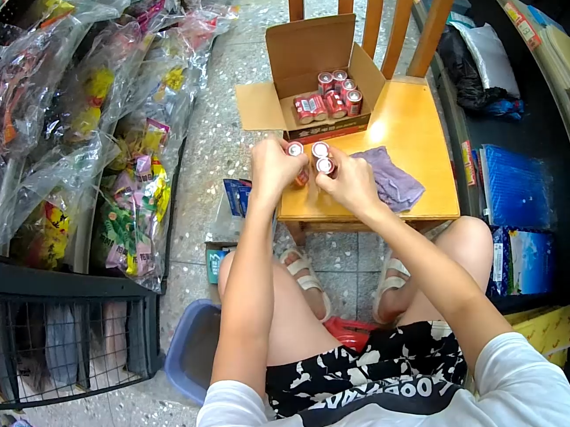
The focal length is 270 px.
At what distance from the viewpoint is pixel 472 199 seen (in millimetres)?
732

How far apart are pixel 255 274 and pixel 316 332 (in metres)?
0.20

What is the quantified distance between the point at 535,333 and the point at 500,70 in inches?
34.04

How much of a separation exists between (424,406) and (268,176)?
1.181 feet

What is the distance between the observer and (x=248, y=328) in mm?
343

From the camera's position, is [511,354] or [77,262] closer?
[511,354]

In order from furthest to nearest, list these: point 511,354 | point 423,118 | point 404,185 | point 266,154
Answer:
point 423,118 → point 404,185 → point 266,154 → point 511,354

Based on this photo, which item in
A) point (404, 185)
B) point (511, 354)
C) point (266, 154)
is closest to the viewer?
point (511, 354)

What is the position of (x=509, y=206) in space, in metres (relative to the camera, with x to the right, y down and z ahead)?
(0.677, -0.016, 0.610)

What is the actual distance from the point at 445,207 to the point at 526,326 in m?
0.45

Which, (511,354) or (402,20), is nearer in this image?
(511,354)

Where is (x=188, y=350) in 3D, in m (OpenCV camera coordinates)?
(-0.340, 0.467, 0.801)

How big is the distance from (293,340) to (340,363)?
0.436 ft

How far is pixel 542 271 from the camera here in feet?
1.79

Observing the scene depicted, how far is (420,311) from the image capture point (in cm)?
47.6

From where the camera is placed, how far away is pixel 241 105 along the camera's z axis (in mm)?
481

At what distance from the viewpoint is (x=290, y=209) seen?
1.698ft

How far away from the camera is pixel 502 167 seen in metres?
0.63

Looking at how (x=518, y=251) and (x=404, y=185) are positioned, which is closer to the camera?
(x=404, y=185)

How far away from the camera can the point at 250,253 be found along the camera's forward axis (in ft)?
1.20

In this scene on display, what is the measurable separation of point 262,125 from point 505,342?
1.640 feet

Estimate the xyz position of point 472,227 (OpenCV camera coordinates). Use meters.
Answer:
(0.355, 0.029, 0.423)

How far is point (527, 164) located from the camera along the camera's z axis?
25.16 inches
